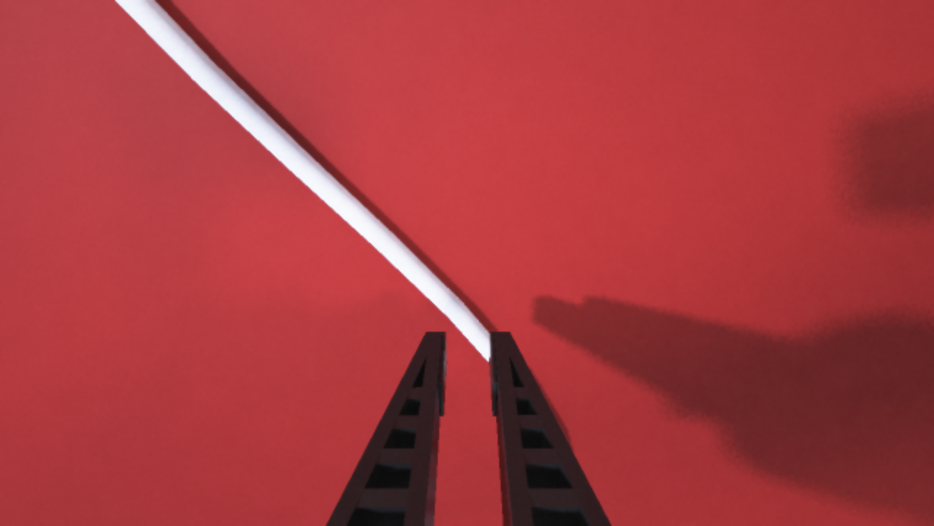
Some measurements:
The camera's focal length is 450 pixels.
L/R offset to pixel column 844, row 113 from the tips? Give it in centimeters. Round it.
Close to 10 centimeters to the right.
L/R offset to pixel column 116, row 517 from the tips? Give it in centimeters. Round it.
Close to 17 centimeters to the left.
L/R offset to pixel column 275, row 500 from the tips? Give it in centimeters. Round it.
Close to 9 centimeters to the left.
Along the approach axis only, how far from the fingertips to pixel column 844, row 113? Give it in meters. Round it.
It's 0.03 meters.
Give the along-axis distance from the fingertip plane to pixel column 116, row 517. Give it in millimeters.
37 millimeters forward.
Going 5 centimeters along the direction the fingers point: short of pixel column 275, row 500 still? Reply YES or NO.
NO
